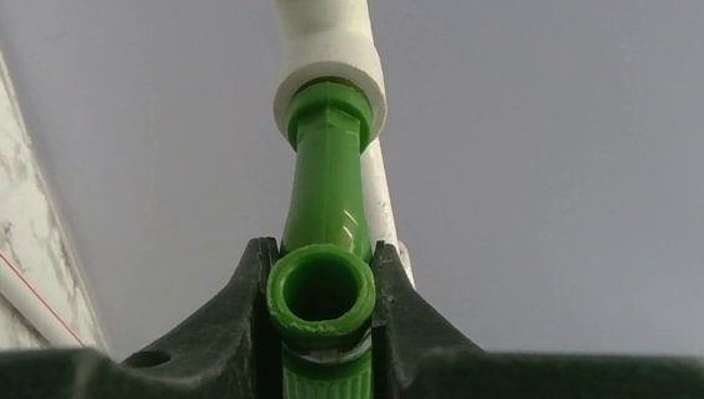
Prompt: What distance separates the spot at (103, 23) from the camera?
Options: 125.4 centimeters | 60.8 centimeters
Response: 60.8 centimeters

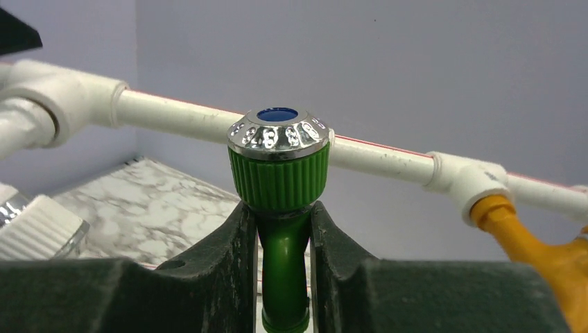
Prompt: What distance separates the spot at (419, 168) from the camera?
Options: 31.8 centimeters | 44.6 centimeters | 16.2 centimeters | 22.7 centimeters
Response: 22.7 centimeters

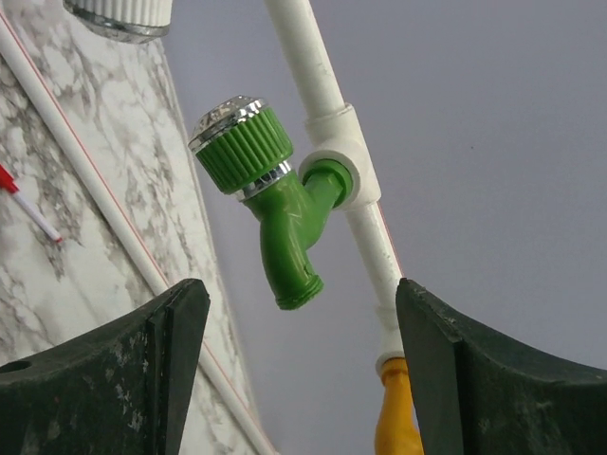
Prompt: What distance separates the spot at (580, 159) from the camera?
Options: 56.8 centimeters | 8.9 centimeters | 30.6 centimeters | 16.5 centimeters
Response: 56.8 centimeters

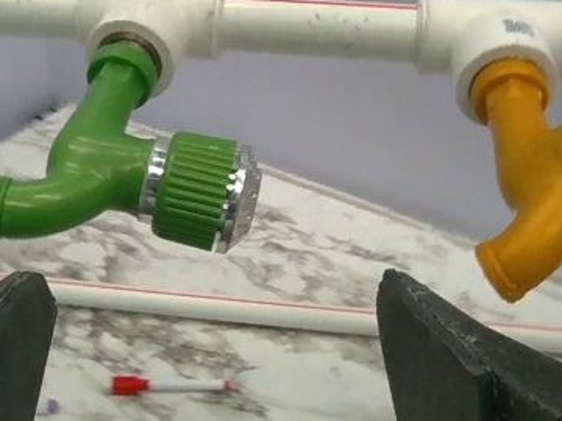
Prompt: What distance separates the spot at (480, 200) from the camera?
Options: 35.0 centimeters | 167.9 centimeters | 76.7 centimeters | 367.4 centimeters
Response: 76.7 centimeters

